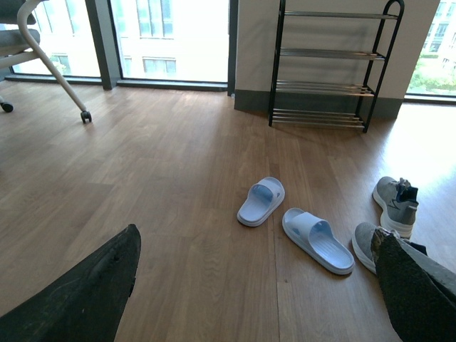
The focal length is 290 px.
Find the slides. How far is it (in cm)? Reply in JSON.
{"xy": [261, 201], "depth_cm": 85.4}
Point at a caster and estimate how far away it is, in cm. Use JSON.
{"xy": [86, 116], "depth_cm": 149.6}
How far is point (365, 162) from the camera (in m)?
1.111
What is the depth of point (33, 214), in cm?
85.5
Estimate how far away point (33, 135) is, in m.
1.339
